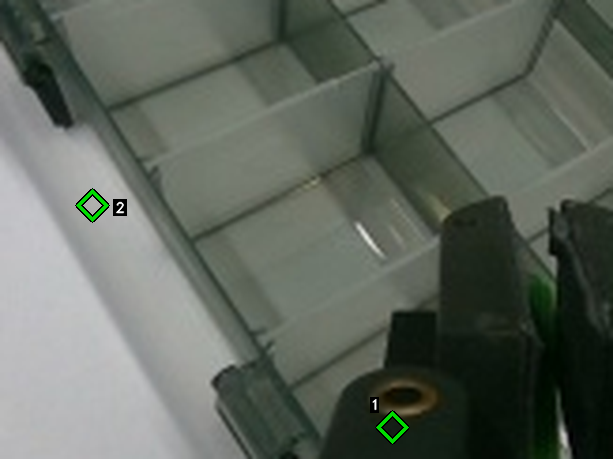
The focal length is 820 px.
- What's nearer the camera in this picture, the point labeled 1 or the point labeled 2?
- The point labeled 1
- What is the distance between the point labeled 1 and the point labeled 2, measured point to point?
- 17.8cm
